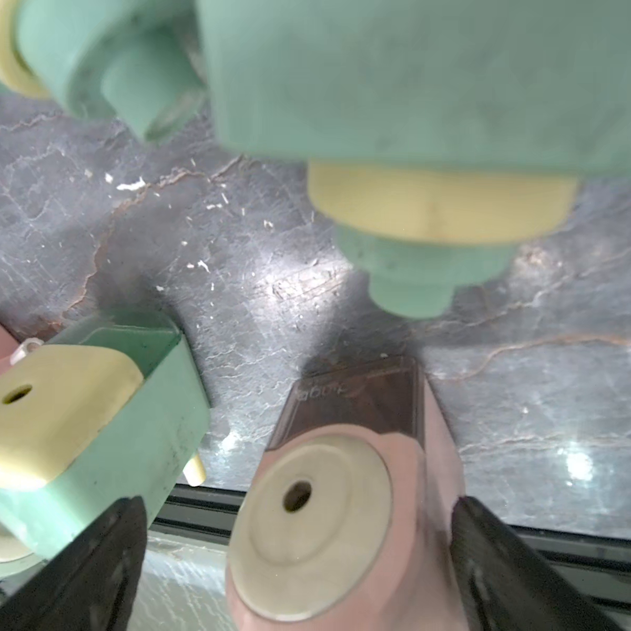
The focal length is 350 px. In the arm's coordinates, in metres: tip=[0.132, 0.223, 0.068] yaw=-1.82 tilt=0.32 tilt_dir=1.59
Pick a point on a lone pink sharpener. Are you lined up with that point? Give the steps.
Lone pink sharpener: at (327, 519)
Where the gripper would land: (298, 514)
Error right in the image ≈ 0.008 m
Error up in the image ≈ 0.007 m
Image right, in the arm's axes = (cos(yaw), sin(yaw)) = (cos(-1.82), sin(-1.82)) = (-0.247, -0.969)
Image up, in the arm's axes = (-sin(yaw), cos(yaw)) = (0.969, -0.247)
Move = error right · image right + error up · image up = 0.008 · (-0.247, -0.969) + 0.007 · (0.969, -0.247) = (0.005, -0.009) m
Goal = tip + move = (0.132, 0.223) + (0.005, -0.009) = (0.137, 0.214) m
Length of the move = √(0.005² + (-0.009)²) = 0.010 m
Lined up (within 0.02 m)? 0.010 < 0.02, so yes
